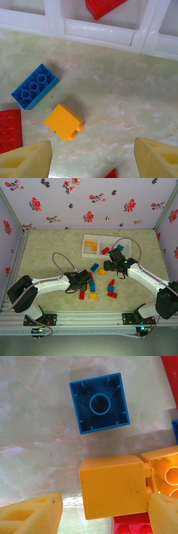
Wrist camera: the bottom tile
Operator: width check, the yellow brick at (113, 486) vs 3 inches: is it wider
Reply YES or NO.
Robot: NO
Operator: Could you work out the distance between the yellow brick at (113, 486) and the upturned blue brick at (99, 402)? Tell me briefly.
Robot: approx 2.2 inches
